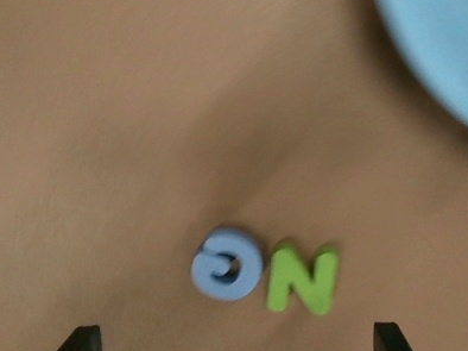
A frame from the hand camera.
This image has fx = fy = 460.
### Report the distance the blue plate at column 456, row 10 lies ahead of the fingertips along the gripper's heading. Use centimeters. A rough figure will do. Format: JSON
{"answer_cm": 4}

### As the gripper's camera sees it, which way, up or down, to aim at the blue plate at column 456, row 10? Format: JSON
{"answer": "up"}

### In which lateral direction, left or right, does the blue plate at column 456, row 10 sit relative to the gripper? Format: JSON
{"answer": "right"}

